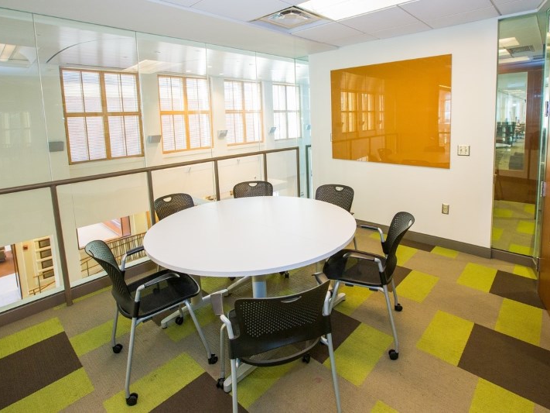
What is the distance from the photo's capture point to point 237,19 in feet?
11.6

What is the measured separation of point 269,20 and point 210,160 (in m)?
1.81

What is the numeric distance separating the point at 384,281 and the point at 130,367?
1.67 meters

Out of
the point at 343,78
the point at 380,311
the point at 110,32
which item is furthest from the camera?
the point at 343,78

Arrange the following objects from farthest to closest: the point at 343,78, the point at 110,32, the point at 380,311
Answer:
1. the point at 343,78
2. the point at 110,32
3. the point at 380,311

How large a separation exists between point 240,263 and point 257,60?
410 cm

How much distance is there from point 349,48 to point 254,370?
4277 mm

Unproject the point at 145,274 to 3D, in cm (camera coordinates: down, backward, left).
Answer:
(77, -406, 146)

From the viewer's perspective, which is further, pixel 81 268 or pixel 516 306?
pixel 81 268

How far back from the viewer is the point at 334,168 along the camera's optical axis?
5.43 meters

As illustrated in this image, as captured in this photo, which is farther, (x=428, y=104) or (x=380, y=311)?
(x=428, y=104)

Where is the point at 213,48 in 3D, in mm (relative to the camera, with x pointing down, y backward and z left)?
(-2068, -4680, 809)

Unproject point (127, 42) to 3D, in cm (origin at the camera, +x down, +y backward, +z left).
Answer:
(-180, -393, 162)

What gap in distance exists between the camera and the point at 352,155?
5144mm

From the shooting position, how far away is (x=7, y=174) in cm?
336

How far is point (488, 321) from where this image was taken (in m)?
2.81

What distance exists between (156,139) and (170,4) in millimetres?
1727

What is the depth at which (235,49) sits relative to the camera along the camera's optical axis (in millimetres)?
4930

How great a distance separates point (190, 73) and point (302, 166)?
2.38m

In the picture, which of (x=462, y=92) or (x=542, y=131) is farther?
(x=462, y=92)

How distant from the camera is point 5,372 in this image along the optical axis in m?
2.48

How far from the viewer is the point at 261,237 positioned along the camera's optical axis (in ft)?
8.03

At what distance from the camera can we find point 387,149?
15.6 ft
